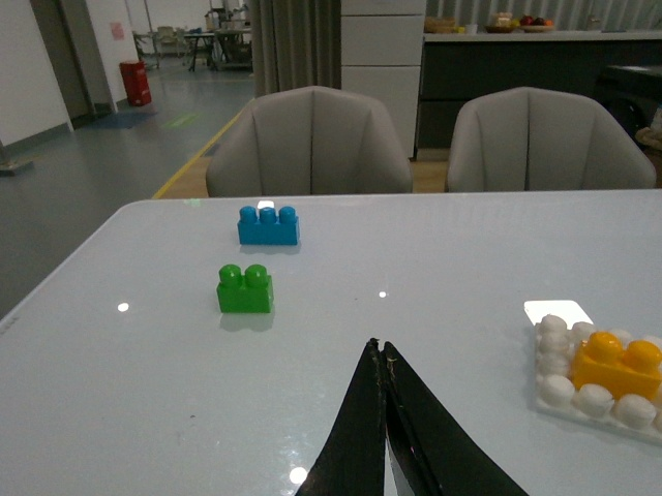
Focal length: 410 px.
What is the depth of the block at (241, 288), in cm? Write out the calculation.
Real size ≈ 6.7 cm
Opposite edges: (217, 288), (272, 288)
Size in the image = 272 − 217 = 55 px
Depth = focal length × real size / size in the image = 410 × 6.7 / 55 = 49.9 cm
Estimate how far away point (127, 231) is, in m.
0.75
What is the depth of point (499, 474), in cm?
6.2
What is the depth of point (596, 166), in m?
0.97
